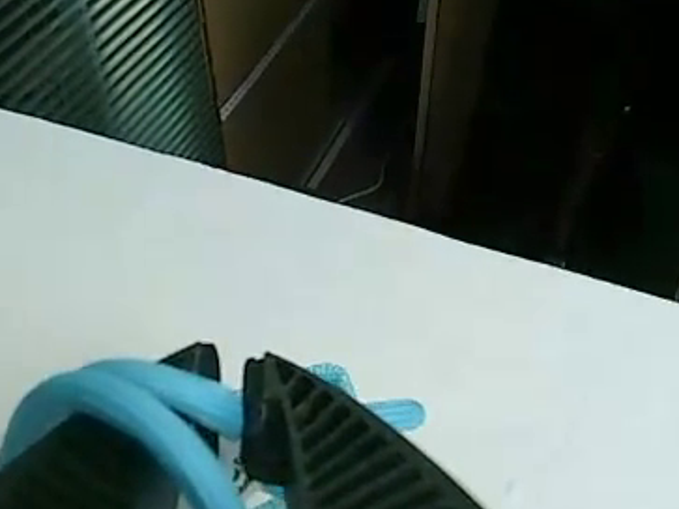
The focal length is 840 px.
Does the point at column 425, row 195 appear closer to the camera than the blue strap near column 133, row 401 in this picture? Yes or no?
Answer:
no
